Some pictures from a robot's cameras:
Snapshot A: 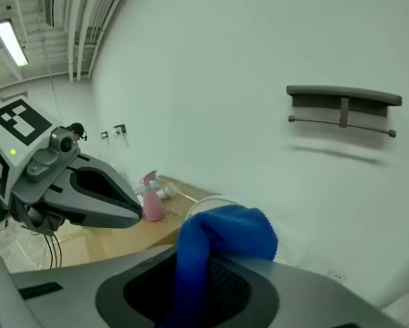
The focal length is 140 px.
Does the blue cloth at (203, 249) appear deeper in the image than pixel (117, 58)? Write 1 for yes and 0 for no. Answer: 0
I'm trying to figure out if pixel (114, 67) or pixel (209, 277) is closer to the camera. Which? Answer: pixel (209, 277)
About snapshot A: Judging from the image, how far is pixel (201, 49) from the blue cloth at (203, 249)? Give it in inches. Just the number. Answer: 29.4
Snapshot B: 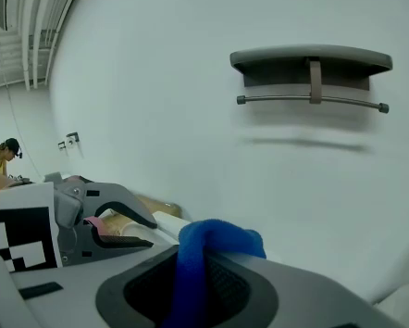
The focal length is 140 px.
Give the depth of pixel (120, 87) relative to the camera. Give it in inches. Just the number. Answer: 21.6
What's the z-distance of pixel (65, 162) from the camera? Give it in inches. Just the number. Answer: 76.6
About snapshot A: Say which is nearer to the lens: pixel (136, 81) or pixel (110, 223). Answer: pixel (110, 223)
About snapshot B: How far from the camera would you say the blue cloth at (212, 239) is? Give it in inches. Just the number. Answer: 3.9
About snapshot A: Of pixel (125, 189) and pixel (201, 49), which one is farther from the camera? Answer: pixel (201, 49)
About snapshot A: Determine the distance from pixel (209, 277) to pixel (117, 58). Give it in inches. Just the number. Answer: 76.4
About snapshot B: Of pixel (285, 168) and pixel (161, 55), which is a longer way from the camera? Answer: pixel (161, 55)
